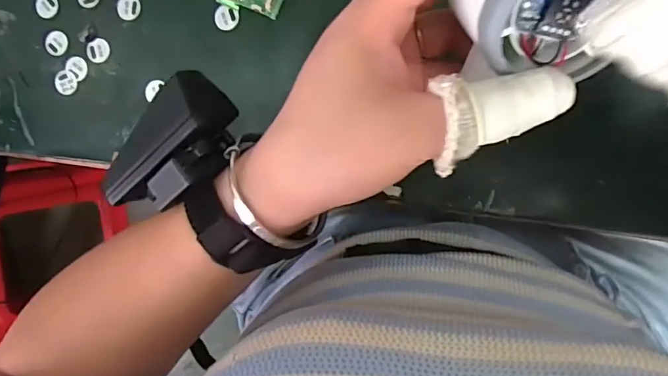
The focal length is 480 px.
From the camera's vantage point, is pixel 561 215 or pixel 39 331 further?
pixel 561 215

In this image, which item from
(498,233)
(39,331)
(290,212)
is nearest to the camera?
(290,212)

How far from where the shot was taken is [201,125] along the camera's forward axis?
0.211 metres

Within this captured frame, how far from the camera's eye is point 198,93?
21.3cm

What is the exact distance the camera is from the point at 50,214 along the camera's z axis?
3.600ft

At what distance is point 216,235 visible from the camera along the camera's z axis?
21.6 cm

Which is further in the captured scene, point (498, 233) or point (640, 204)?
point (498, 233)

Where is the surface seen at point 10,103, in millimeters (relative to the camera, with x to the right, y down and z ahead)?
(-243, -63, 361)

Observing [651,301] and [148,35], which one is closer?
[148,35]

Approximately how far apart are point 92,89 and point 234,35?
11.5 cm

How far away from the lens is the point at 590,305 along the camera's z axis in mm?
286

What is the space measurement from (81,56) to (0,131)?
0.087 meters

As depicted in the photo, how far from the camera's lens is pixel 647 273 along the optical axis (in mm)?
425

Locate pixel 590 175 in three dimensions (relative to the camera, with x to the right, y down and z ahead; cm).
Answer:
(17.2, -0.8, 31.5)

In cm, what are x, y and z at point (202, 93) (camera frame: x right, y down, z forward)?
(-5.9, -4.3, 21.6)

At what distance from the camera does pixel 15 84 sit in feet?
1.182

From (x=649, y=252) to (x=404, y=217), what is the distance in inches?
8.85

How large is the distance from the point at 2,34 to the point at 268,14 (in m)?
0.206

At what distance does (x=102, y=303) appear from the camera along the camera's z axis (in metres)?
0.247

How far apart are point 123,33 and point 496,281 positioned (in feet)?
1.000

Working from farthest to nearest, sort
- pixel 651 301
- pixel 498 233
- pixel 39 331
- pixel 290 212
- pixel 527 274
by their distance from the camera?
pixel 651 301 → pixel 498 233 → pixel 527 274 → pixel 39 331 → pixel 290 212

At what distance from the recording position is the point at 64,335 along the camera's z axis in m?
0.251
